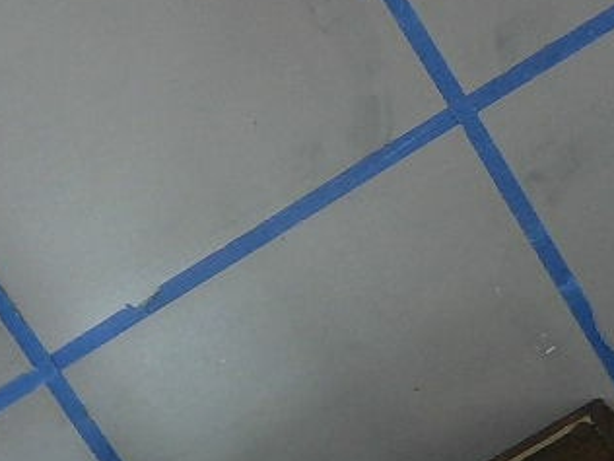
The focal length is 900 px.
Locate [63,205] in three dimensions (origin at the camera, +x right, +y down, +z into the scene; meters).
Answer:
(-0.120, -0.013, 0.446)

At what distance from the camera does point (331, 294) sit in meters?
0.452

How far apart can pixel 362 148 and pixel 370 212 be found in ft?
0.105

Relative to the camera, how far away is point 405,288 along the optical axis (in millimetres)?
451

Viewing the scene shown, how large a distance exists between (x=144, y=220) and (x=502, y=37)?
0.196 m

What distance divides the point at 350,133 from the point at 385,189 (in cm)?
3.3

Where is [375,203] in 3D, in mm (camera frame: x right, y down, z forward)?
(34, -14, 443)

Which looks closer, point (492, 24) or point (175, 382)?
point (492, 24)

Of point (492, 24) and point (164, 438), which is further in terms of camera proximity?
point (164, 438)

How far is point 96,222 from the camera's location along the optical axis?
44.7 cm

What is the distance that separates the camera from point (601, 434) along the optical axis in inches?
16.81

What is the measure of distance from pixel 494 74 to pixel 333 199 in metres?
0.099

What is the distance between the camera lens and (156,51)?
431 mm

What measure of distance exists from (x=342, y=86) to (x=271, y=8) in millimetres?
51

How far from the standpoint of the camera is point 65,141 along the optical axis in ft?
1.443

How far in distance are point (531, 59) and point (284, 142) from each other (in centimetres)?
12.7

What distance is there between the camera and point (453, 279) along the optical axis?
450 mm

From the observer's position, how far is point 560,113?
0.434m

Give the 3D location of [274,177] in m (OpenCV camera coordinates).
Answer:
(-0.016, -0.026, 0.442)

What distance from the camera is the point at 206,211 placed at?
1.461ft

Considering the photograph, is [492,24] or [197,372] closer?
[492,24]
